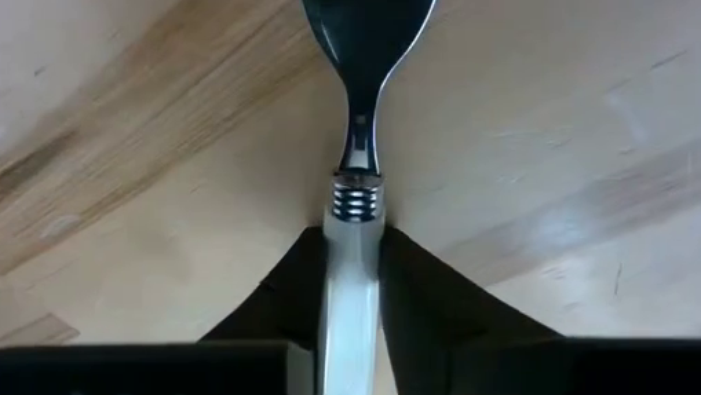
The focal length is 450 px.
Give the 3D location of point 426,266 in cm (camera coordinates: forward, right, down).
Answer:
(8.5, 1.4, 1.3)

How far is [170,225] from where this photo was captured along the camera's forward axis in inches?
3.85

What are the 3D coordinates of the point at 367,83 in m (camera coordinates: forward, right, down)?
(0.078, 0.003, -0.020)

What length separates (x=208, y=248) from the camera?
0.335 ft

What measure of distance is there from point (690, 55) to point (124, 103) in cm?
10.1

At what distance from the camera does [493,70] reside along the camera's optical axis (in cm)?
7.9

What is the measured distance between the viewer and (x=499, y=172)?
92 millimetres

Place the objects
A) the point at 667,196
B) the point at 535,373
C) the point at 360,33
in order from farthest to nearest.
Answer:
the point at 667,196 → the point at 360,33 → the point at 535,373

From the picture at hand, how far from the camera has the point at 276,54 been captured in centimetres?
7.6

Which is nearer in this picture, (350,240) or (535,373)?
(535,373)

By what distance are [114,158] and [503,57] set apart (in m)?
0.08

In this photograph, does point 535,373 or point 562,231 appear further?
point 562,231

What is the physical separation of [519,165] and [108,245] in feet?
0.30

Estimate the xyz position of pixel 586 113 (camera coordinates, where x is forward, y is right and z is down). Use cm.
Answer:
(8.4, 4.3, -1.6)

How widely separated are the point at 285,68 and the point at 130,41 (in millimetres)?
27

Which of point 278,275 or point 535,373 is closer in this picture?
point 535,373

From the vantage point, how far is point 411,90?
0.264 feet

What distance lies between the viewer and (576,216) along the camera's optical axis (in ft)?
0.32

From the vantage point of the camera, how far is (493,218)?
0.10 metres

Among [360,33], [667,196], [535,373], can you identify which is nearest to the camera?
[535,373]

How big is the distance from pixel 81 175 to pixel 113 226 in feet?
0.05

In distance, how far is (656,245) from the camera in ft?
0.34

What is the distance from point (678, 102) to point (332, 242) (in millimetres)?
69
